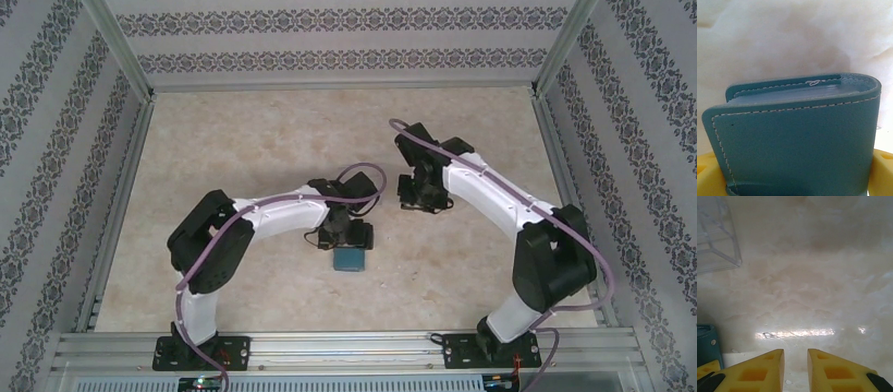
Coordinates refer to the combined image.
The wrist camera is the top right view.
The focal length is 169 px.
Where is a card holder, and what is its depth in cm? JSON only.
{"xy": [795, 149], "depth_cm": 6.8}
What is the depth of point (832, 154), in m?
0.071
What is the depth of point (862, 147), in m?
0.072
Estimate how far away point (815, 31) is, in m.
0.080
